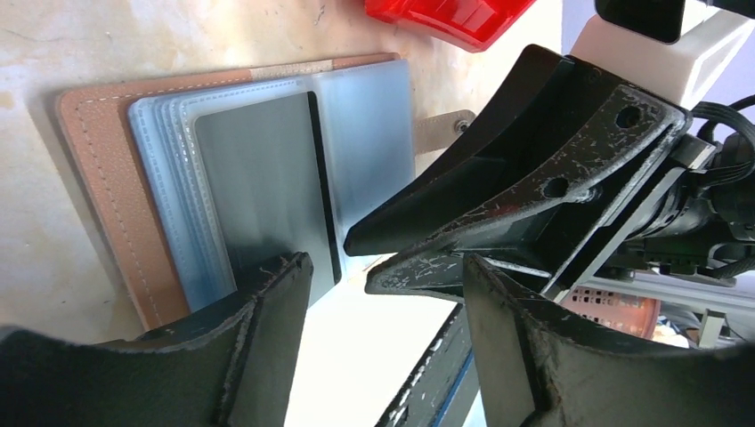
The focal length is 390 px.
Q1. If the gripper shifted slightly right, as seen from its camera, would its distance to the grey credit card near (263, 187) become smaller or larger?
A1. larger

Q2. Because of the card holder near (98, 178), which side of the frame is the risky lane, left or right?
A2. left

